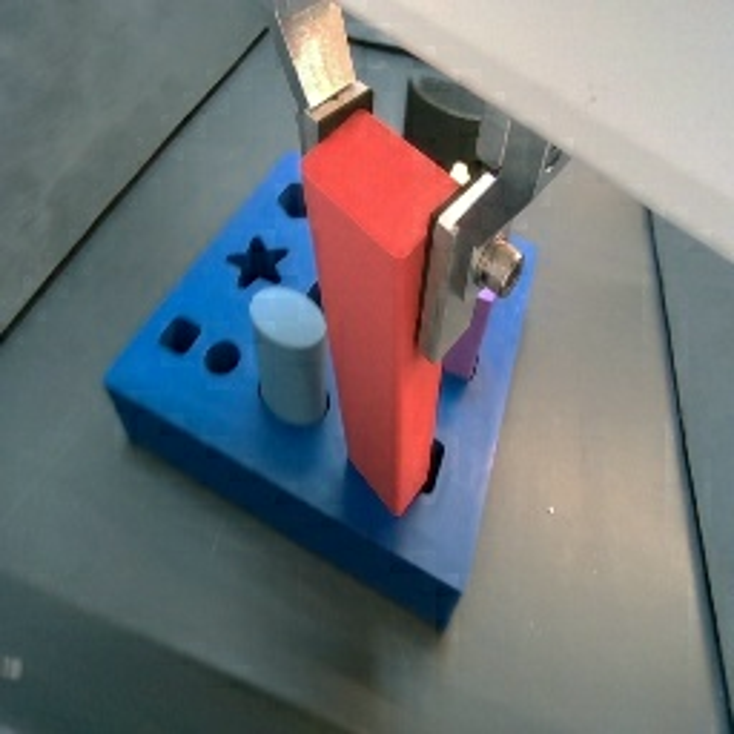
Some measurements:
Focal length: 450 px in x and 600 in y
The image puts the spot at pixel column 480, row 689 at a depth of 24 cm.
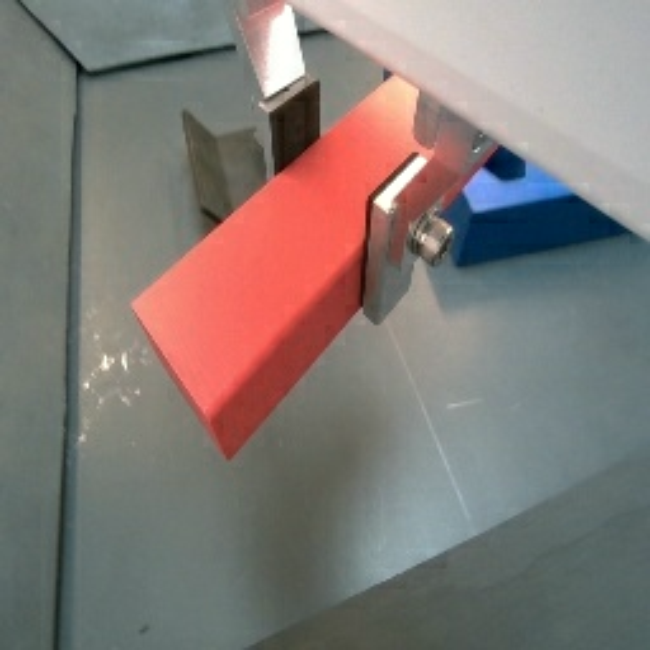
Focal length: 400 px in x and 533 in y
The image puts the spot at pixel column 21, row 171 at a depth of 35 cm.
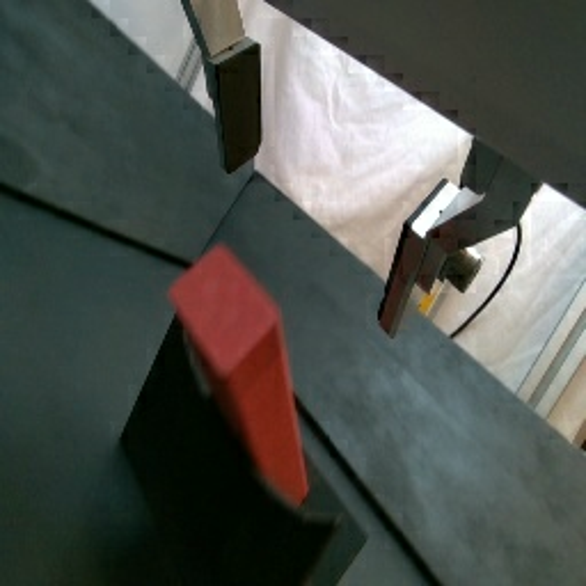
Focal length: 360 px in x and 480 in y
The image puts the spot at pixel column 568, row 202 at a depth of 49 cm.
